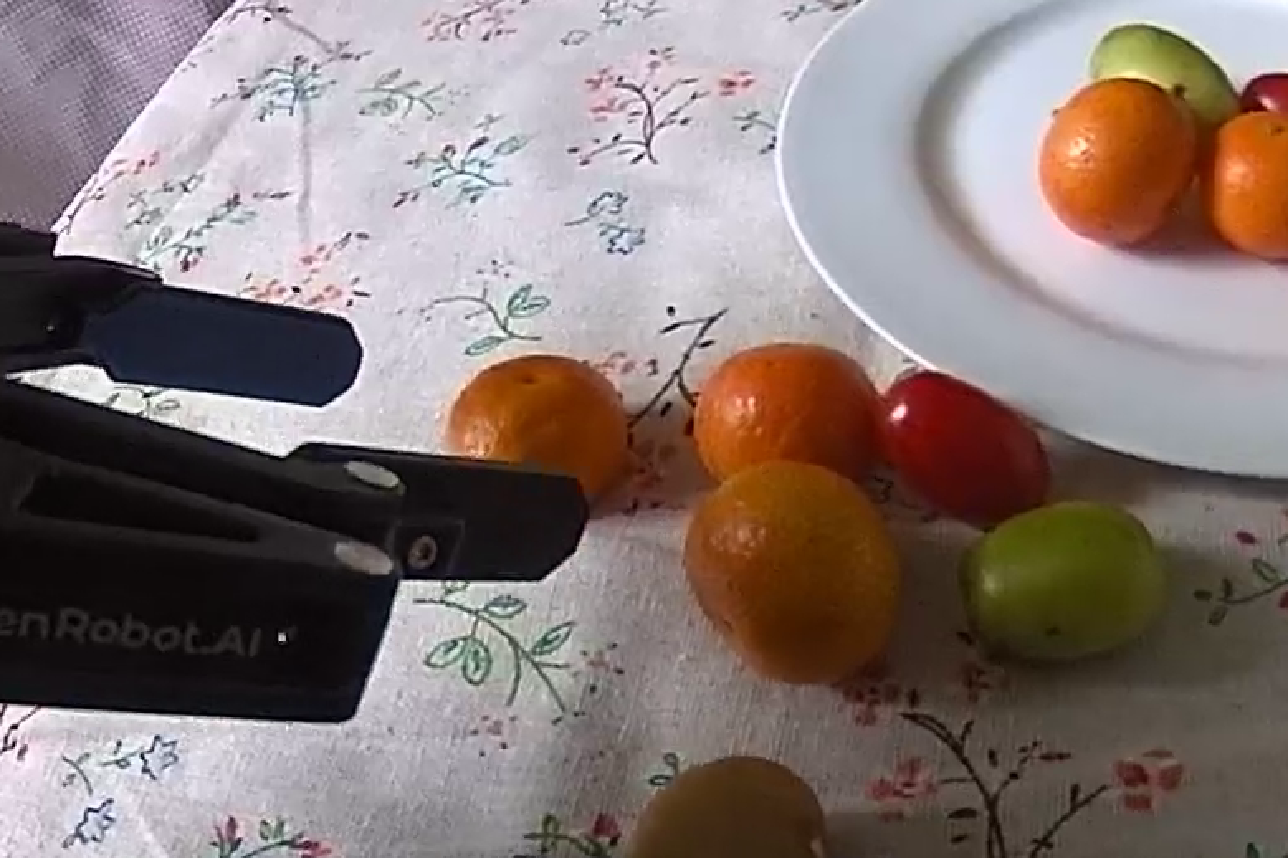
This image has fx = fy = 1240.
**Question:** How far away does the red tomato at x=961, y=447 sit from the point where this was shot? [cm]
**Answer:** About 19.2 centimetres.

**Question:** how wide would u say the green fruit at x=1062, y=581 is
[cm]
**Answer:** I'd put it at 3.1 centimetres.

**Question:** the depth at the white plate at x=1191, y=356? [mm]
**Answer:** Around 209 millimetres.

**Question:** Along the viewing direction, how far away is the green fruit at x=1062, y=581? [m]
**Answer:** Somewhere near 0.175 metres.

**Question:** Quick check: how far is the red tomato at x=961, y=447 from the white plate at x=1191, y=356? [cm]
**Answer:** I get 5.5 centimetres.

